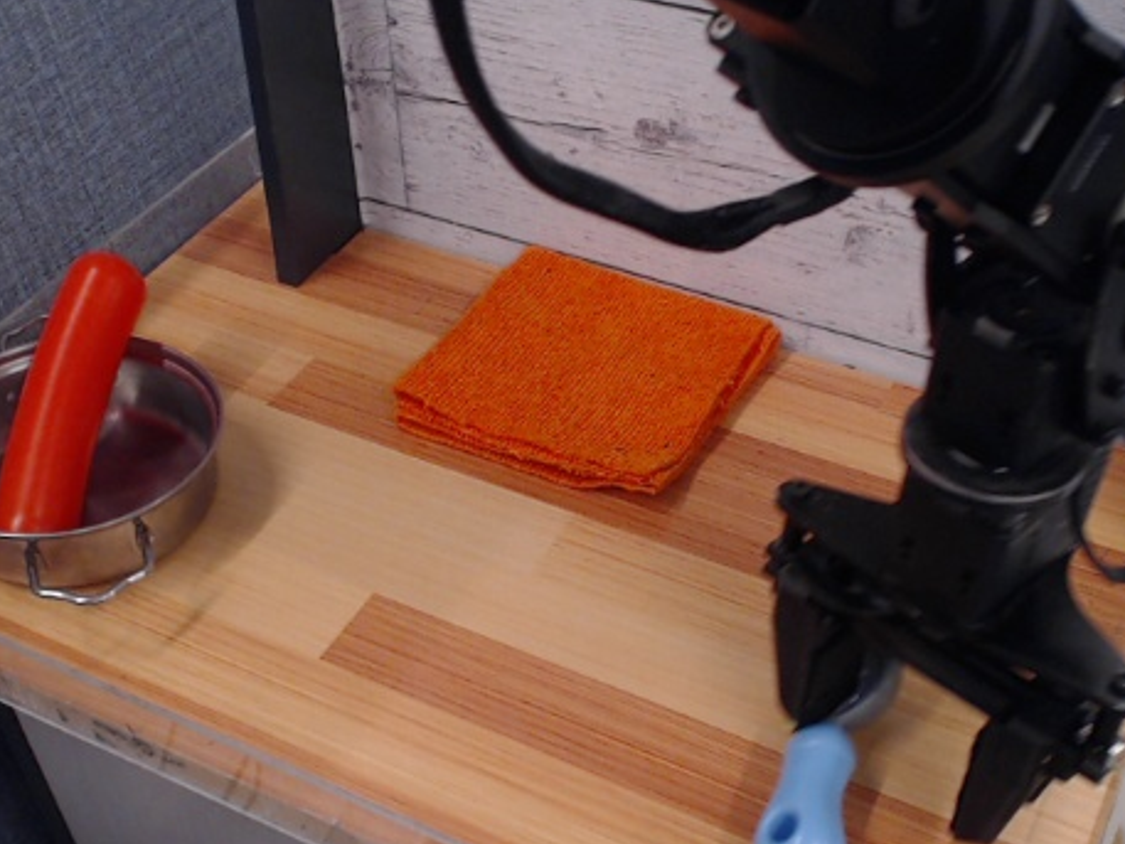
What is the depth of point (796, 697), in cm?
40.7
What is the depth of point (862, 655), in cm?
41.7
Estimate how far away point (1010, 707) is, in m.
0.356
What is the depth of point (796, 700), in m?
0.408
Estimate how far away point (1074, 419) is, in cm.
31.2
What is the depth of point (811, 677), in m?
0.398
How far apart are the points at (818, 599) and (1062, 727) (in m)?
0.068
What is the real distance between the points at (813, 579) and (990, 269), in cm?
9.3
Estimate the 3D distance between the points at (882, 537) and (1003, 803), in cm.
7.1
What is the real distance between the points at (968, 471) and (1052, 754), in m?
0.076
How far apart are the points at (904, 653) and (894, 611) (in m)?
0.011
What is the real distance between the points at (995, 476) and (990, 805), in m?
0.094
